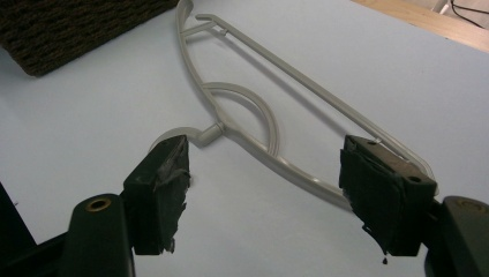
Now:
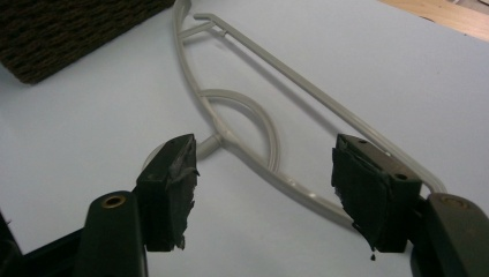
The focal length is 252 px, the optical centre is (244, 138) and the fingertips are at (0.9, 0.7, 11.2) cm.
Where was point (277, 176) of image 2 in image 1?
[278, 162]
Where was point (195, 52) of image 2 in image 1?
[197, 49]
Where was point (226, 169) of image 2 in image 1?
[228, 155]
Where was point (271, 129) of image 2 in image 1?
[271, 120]
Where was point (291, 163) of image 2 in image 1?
[291, 151]
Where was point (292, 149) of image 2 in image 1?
[292, 138]
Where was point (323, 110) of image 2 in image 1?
[321, 103]
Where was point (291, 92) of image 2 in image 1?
[289, 87]
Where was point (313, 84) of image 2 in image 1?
[310, 80]
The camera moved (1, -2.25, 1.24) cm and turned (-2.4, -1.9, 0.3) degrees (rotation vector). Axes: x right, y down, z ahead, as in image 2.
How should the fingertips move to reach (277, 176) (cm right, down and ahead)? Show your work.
Same point in image 1: (278, 162)
Lens distortion: small
With the camera's turn undone = (278, 162) rotated by (2.4, 1.9, -0.3) degrees = (287, 151)
Parallax in y = 151 - 176 = -25 px
Pixels from centre = 151 - 138 = 13 px
Depth = (focal length · move down - pixels from centre · move ahead) / parallax = (252 · (-2.25) - 13 · 1.24) / (-25) = (-567 - 16.12) / (-25) = -583.12 / (-25) = 23.3 cm
Right of the camera = (x - centre x) · depth / focal length = (277 - 244) · 23.3 / 252 = 3.1 cm
Down from the camera = (y - centre y) · depth / focal length = (176 - 138) · 23.3 / 252 = 3.5 cm
Offset = (right, down, depth) - fingertips = (3.1, 3.5, 23.3) - (0.9, 0.7, 11.2) = (2.2, 2.8, 12.1) cm
Would the fingertips close on that exact spot? no
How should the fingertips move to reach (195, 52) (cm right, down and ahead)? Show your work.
Same point in image 1: (197, 49)
Lens distortion: small
With the camera's turn undone = (197, 49) rotated by (2.4, 1.9, -0.3) degrees = (204, 38)
Parallax in y = 38 - 52 = -14 px
Pixels from centre = 38 - 138 = -100 px
Depth = (focal length · move down - pixels from centre · move ahead) / parallax = (252 · (-2.25) - (-100) · 1.24) / (-14) = (-567 - (-124)) / (-14) = -443 / (-14) = 31.6 cm
Right of the camera = (x - centre x) · depth / focal length = (195 - 244) · 31.6 / 252 = -6.1 cm
Down from the camera = (y - centre y) · depth / focal length = (52 - 138) · 31.6 / 252 = -10.8 cm
Offset = (right, down, depth) - fingertips = (-6.1, -10.8, 31.6) - (0.9, 0.7, 11.2) = (-7.0, -11.5, 20.4) cm
Would the fingertips close on that exact spot? no
